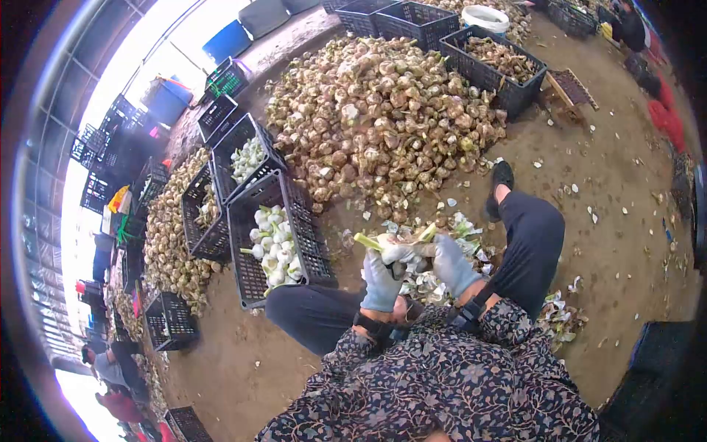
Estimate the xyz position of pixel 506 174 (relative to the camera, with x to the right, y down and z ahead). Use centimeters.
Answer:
(49.6, -15.2, 67.3)

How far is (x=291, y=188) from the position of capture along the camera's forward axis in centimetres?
82.5

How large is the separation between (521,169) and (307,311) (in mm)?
884

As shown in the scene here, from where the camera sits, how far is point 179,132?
1.663 metres

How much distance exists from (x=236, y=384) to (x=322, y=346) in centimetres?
82.9

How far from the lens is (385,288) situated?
399mm

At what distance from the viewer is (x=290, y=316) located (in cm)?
50.8

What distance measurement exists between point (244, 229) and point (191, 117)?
1.817 meters

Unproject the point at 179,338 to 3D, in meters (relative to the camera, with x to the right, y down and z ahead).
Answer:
(-1.075, 0.706, 0.847)

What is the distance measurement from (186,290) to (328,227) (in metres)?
0.969

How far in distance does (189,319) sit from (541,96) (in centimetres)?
224.7

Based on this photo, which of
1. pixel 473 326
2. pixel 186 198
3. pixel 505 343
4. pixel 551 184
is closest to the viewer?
pixel 505 343

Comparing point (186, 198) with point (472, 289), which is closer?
point (472, 289)

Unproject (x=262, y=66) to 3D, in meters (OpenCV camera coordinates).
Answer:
(-0.831, -1.230, 1.409)

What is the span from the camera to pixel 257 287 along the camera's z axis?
76.9cm

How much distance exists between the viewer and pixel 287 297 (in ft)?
1.680

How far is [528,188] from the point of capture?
0.704 m

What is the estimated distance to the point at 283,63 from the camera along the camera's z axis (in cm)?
135.9

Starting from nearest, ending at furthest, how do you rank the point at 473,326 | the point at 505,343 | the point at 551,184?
1. the point at 505,343
2. the point at 473,326
3. the point at 551,184

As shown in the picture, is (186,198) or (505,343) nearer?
(505,343)

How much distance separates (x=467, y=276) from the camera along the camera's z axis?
1.177 ft

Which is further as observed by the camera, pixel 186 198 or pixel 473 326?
pixel 186 198

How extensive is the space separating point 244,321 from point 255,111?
4.249ft
